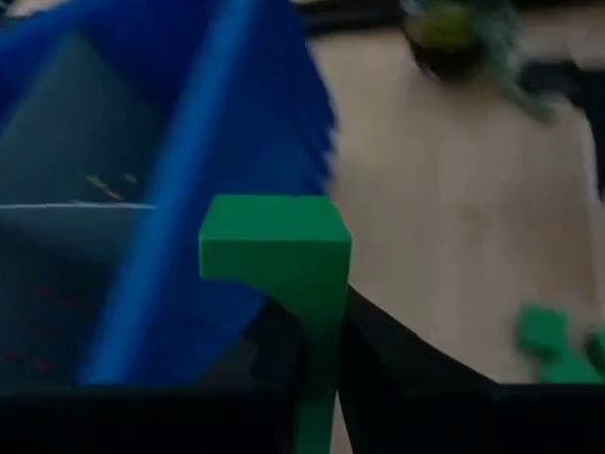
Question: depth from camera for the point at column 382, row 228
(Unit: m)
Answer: 0.428 m, roughly.

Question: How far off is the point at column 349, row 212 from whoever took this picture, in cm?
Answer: The camera is 44.9 cm from the point at column 349, row 212.

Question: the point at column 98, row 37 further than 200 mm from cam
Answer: yes

